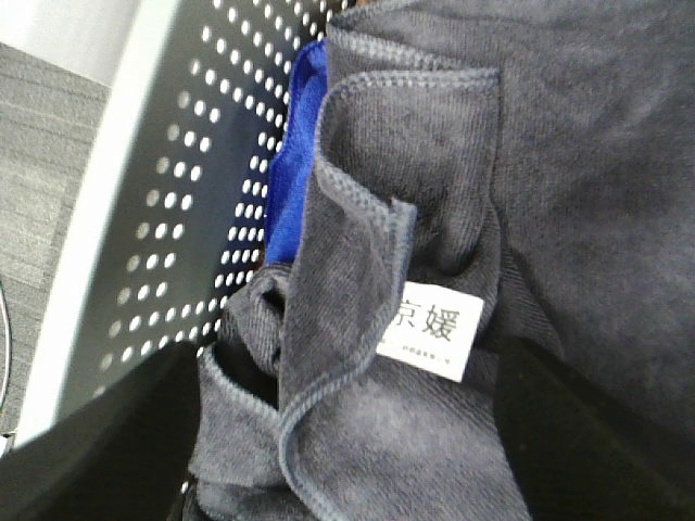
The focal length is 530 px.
If you want to line up with the dark navy-charcoal terry towel near [434, 194], is it a left or a right move?
=> Right
How far must I push the gripper forward so the fingertips line up with the dark navy-charcoal terry towel near [434, 194]?
=> 72 mm
Could you tell me how far to the left or right the blue cloth near [290, 174] is from the fingers?
=> Left 21 mm
Along the tool's pointing axis, how far past the tip is the blue cloth near [290, 174]?
=> 117 mm
Which way, up or down in the wrist camera picture, should the jaws move so they point straight at the dark navy-charcoal terry towel near [434, 194]?
=> Up
Self-check: in my camera frame, up or down to aim at the blue cloth near [290, 174]?
=> Up
